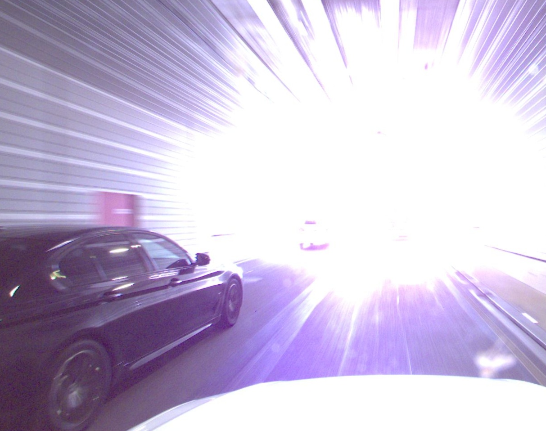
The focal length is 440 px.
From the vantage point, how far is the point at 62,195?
895 cm

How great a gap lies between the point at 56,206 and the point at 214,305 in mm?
4285

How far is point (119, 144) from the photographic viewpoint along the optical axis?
10.5 meters

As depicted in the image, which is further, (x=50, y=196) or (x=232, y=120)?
(x=232, y=120)

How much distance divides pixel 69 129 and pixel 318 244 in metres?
10.7

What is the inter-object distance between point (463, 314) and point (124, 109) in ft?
27.5

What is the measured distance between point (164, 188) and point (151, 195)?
63 cm

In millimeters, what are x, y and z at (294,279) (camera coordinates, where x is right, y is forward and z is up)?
(585, 10322, -1464)

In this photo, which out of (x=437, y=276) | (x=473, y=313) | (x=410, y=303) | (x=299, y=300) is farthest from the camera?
(x=437, y=276)

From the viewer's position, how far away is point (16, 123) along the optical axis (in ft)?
26.3

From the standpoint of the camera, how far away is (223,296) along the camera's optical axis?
6004mm

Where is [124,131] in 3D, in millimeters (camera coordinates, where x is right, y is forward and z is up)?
(-3044, 10639, 1818)

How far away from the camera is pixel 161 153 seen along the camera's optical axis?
12.1m

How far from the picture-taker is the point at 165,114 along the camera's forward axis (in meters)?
12.4

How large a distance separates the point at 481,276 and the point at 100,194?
836 cm

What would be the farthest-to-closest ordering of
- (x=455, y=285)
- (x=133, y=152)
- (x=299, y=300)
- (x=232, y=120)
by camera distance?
1. (x=232, y=120)
2. (x=133, y=152)
3. (x=455, y=285)
4. (x=299, y=300)

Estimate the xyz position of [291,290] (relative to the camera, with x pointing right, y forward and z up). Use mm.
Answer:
(440, 8757, -1467)

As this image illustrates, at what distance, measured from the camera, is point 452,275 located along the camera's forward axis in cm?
985

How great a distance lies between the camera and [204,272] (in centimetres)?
563

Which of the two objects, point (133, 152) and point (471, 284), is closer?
point (471, 284)

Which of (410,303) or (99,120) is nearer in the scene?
(410,303)

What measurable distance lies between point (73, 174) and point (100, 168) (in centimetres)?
75

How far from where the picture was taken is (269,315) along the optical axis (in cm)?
681
